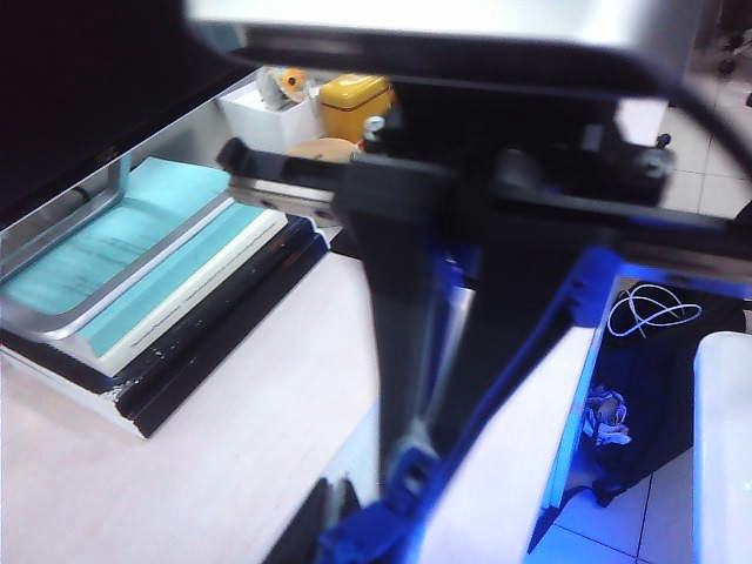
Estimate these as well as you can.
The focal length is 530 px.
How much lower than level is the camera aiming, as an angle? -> 41°.
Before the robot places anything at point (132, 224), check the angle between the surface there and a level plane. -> 1°.
